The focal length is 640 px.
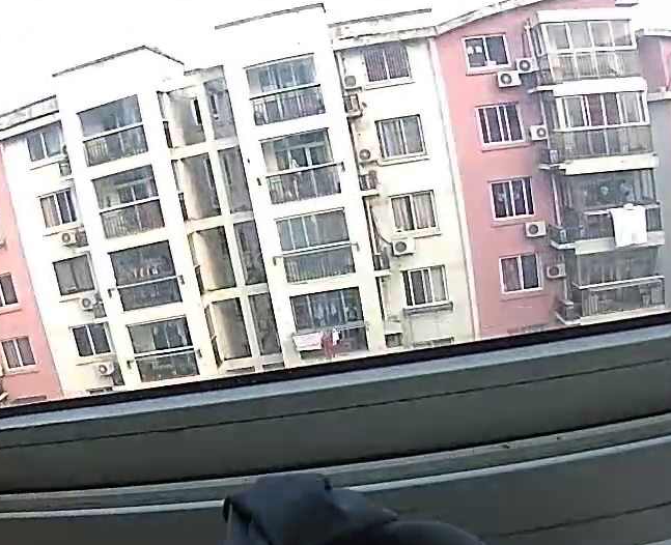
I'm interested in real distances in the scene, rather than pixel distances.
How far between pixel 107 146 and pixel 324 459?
0.259 meters

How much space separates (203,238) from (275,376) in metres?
0.105

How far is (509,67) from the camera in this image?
391 mm

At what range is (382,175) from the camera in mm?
412

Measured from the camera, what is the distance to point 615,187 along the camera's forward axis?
0.405 metres

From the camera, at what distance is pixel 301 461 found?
0.415m

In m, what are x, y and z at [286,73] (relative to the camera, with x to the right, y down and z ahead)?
(-0.029, -0.129, 0.398)

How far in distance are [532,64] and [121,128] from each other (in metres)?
0.274

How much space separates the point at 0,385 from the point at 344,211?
0.303 meters

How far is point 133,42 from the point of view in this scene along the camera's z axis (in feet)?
1.289

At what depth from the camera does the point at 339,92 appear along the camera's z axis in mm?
400

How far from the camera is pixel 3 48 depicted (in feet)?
1.286

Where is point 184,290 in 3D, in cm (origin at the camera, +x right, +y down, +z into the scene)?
(-10.5, 1.2, 43.7)

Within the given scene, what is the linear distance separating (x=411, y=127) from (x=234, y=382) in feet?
0.681

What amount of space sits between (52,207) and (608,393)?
403 mm

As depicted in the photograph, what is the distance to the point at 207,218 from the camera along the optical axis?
1.392ft

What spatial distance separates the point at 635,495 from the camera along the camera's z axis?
360mm

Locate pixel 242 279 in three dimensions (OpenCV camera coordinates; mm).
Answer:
(-63, 4, 434)
